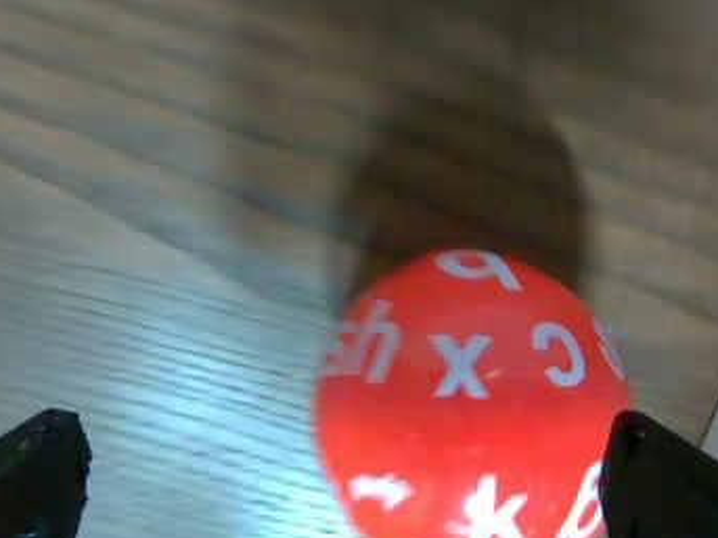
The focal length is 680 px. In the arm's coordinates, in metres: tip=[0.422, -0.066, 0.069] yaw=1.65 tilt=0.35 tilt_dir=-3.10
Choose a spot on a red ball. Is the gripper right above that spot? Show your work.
Red ball: pixel (474, 392)
Where the gripper would land: (326, 371)
Gap right in the image ≈ 0.025 m
Gap up in the image ≈ 0.001 m
Image right, in the arm's axes = (cos(yaw), sin(yaw)) = (cos(1.65), sin(1.65)) = (-0.079, 0.997)
Image up, in the arm's axes = (-sin(yaw), cos(yaw)) = (-0.997, -0.079)
Move = gap right × image right + gap up × image up = 0.025 × (-0.079, 0.997) + 0.001 × (-0.997, -0.079) = (-0.003, 0.025) m
Target = tip + move = (0.422, -0.066) + (-0.003, 0.025) = (0.419, -0.041) m
Distance to move = √((-0.003)² + 0.025²) = 0.025 m
Lined up (within 0.02 m)? 0.025 ≥ 0.02, so no
